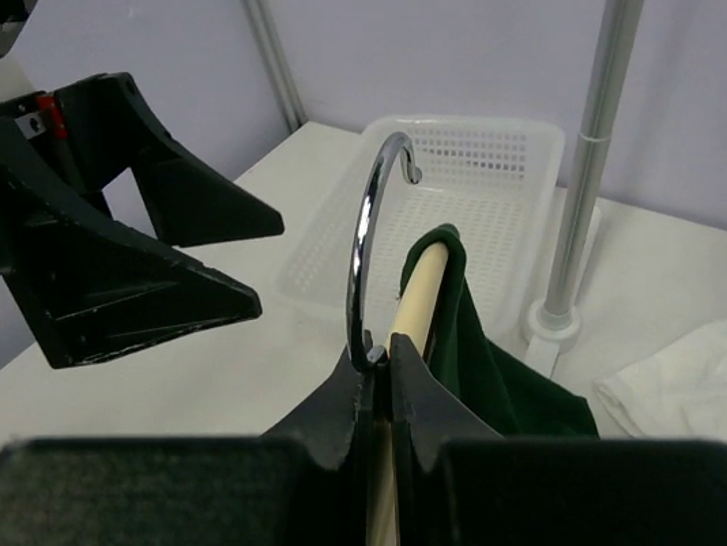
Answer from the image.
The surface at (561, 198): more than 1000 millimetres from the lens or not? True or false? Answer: False
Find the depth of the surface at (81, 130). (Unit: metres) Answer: 0.264 metres
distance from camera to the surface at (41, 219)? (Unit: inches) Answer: 8.0 inches
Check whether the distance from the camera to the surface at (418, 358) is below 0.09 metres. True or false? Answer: False
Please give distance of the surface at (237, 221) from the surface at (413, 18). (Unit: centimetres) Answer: 49.8 centimetres
